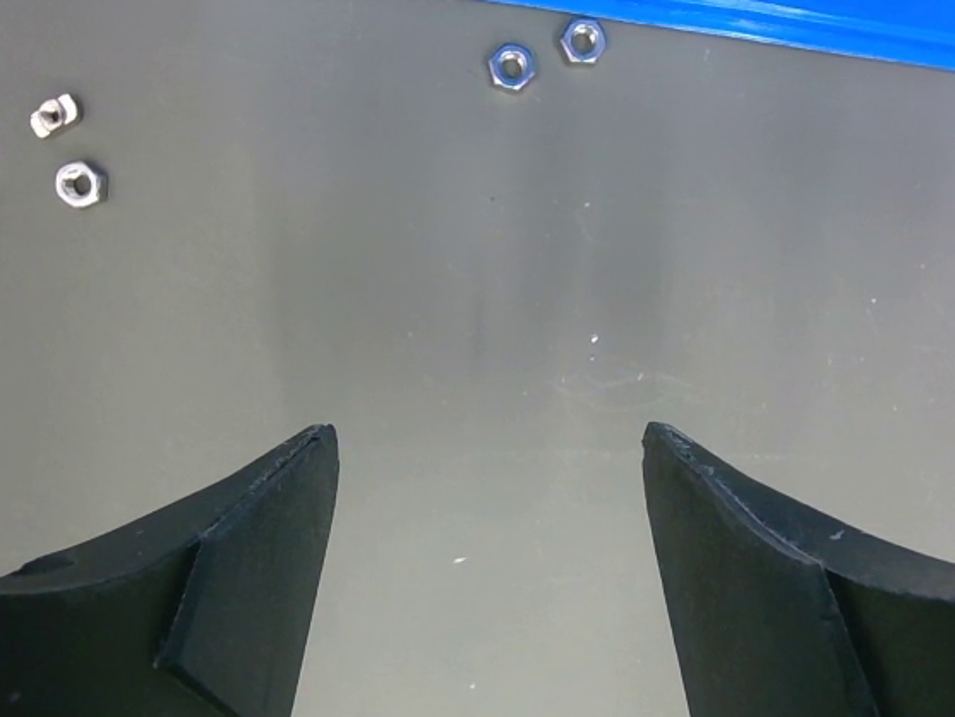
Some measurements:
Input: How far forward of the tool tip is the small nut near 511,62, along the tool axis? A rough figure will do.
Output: It's 13 centimetres.
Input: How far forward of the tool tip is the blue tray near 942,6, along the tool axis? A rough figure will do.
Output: It's 10 centimetres.
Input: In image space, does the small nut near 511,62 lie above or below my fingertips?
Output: In the photo, the small nut near 511,62 is above the fingertips.
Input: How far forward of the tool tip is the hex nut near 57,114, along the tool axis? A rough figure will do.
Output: It's 11 centimetres.
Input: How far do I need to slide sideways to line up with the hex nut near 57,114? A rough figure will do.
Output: Probably 14 centimetres to the left.
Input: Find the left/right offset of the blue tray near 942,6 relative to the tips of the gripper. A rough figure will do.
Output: Something like 12 centimetres to the right.
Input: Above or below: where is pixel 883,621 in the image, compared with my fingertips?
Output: In the image, pixel 883,621 is below the fingertips.
